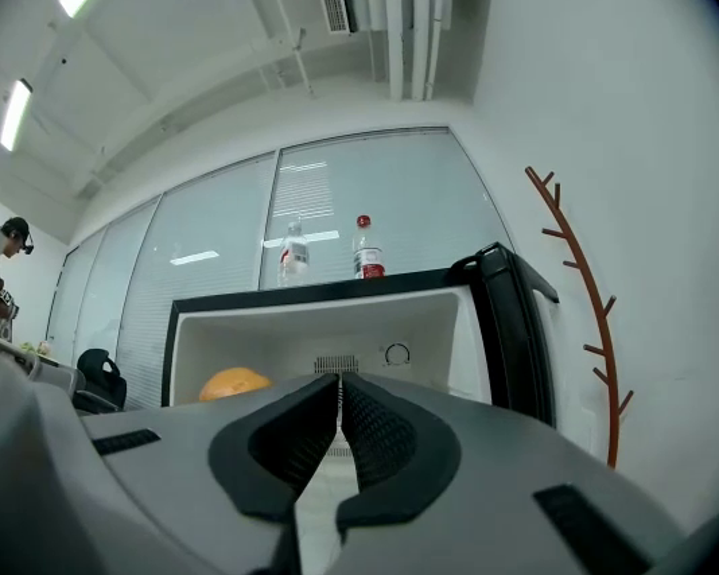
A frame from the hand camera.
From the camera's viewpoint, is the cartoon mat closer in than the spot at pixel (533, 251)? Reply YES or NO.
no cartoon mat in view
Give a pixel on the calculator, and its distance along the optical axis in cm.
not in the image
